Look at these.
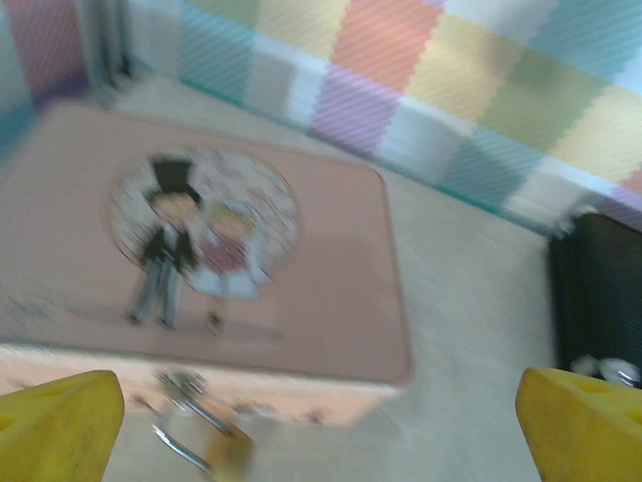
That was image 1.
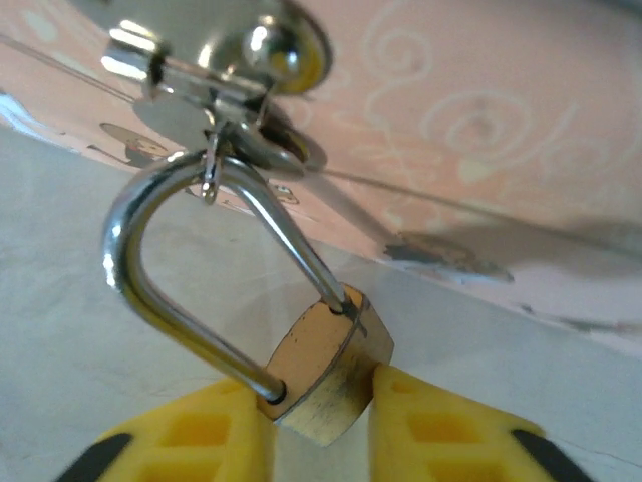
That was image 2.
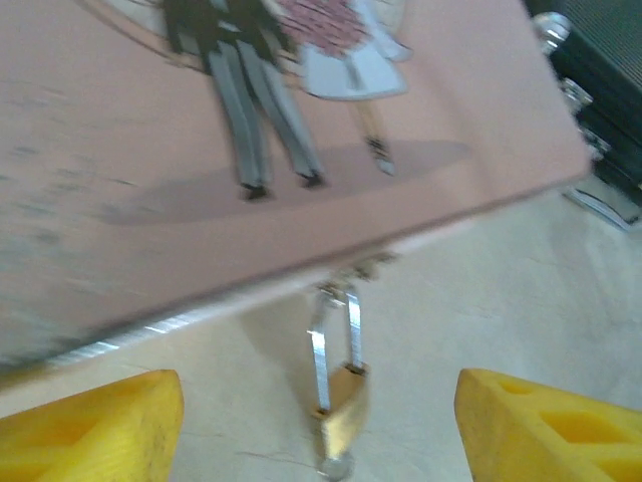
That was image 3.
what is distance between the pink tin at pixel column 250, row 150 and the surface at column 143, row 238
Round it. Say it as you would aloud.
Three centimetres
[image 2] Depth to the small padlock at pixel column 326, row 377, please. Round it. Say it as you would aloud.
Eight centimetres
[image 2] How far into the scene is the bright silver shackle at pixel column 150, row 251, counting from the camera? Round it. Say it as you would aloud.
Ten centimetres
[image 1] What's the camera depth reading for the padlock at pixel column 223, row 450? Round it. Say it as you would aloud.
Twenty-two centimetres
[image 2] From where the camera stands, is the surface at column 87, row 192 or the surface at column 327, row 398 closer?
The surface at column 327, row 398
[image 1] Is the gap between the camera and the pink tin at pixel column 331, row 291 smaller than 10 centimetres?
No
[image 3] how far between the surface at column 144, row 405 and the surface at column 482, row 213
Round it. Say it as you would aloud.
Ten centimetres
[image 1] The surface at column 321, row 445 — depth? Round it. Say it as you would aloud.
Twenty-six centimetres
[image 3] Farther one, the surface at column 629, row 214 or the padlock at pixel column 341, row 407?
The surface at column 629, row 214
